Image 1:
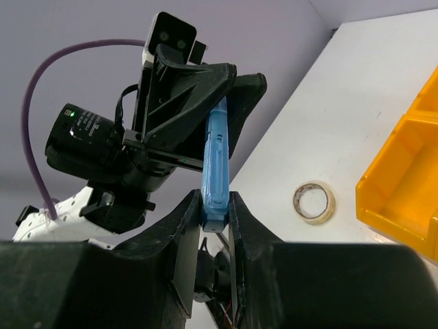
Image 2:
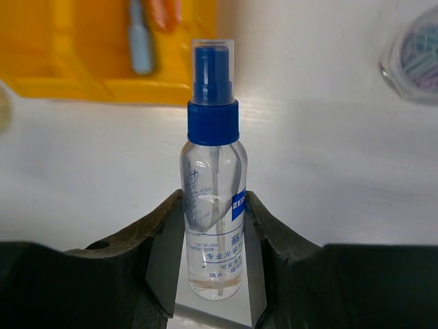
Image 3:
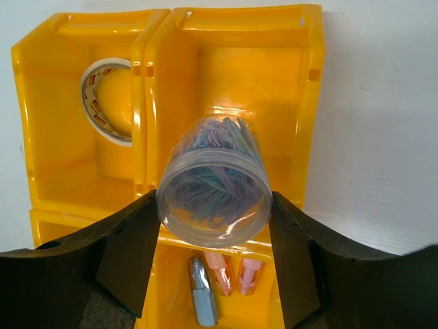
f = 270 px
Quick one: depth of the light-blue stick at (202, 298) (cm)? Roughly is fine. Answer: 29 cm
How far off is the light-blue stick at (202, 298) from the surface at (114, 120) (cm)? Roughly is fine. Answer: 22 cm
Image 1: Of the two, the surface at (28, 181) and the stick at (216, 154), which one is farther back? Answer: the surface at (28, 181)
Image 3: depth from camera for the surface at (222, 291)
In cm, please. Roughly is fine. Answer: 29 cm
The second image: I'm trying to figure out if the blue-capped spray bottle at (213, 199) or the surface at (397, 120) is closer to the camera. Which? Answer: the blue-capped spray bottle at (213, 199)
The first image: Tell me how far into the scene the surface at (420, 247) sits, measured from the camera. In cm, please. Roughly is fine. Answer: 36 cm
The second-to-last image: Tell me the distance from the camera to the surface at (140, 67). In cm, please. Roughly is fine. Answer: 28 cm
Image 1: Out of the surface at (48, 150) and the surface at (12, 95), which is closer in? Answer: the surface at (48, 150)
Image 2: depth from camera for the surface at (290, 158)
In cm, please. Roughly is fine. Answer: 26 cm
